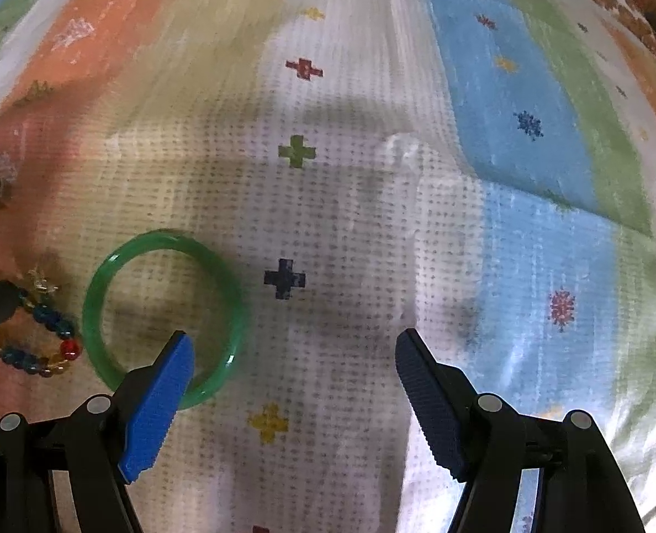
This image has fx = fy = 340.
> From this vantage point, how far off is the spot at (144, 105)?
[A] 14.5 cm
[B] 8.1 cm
A
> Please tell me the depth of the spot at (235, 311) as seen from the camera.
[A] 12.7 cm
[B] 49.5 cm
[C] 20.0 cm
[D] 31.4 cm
A
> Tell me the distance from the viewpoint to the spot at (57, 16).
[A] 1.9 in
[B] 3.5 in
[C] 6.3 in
C
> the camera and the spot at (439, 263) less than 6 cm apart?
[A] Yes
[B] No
B
